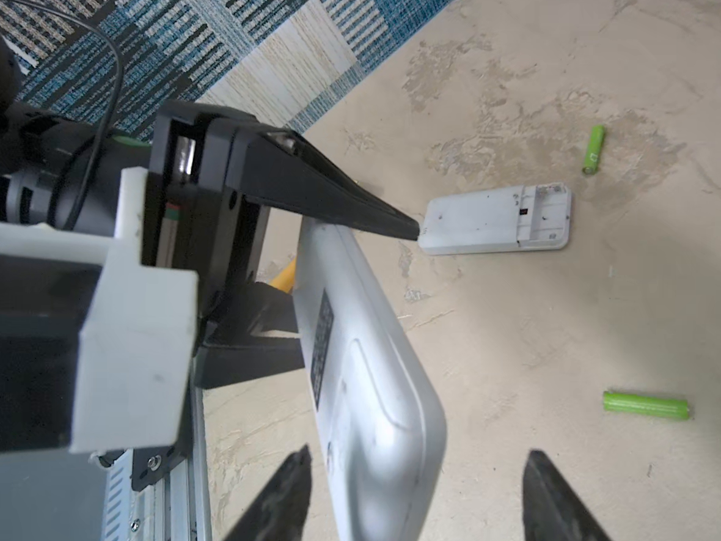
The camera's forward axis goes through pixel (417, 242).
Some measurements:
[request] If the gripper had to move its fingertip point to the green battery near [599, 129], what x, y, z displacement in metres along the camera axes (x right, y down, z forward) would that be?
[reply] (0.156, -0.141, 0.255)
[request] Measured from the camera, what are the coordinates of the white casing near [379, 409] along x right, y down, z forward? Please use metres.
[reply] (-0.008, 0.035, 0.095)
